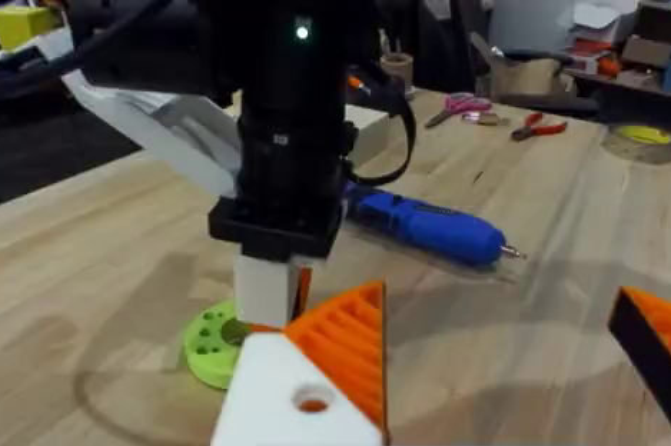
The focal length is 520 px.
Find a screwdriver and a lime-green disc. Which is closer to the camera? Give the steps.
Screwdriver: pixel (444, 230), depth ≈ 50.0 cm
Lime-green disc: pixel (215, 335), depth ≈ 38.4 cm
Compare the depths: 38.4 < 50.0
Closer to the camera: lime-green disc
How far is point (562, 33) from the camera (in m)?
2.308
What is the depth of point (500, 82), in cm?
160.6
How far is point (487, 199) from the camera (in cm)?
63.9
